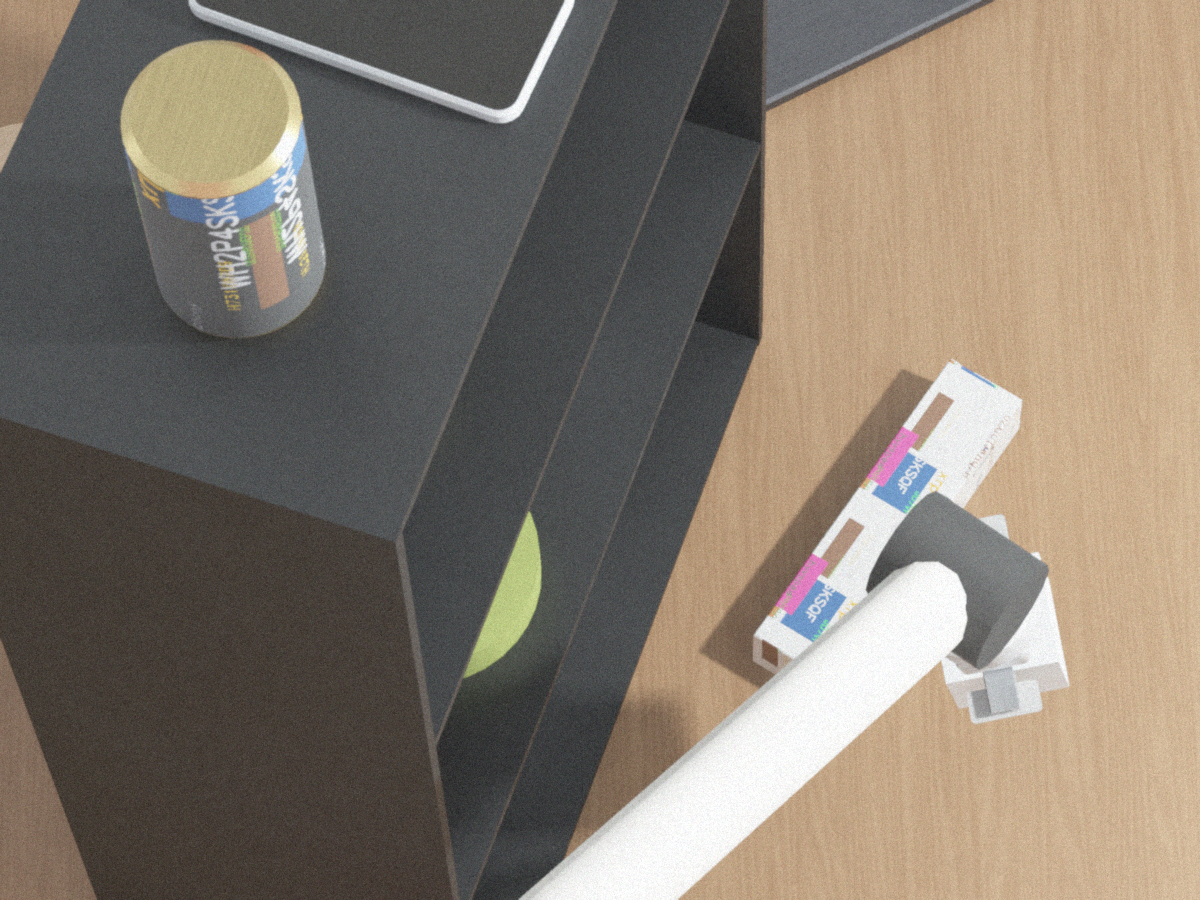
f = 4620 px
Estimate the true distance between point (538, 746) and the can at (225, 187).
0.80 meters

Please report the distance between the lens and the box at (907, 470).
2.45 meters

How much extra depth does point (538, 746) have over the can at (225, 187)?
0.75 meters

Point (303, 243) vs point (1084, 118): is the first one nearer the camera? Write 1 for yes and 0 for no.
1

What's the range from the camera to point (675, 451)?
2.49 meters

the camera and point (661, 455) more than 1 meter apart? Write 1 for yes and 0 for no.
1

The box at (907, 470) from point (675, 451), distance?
0.13 meters

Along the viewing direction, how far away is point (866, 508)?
2.44 meters

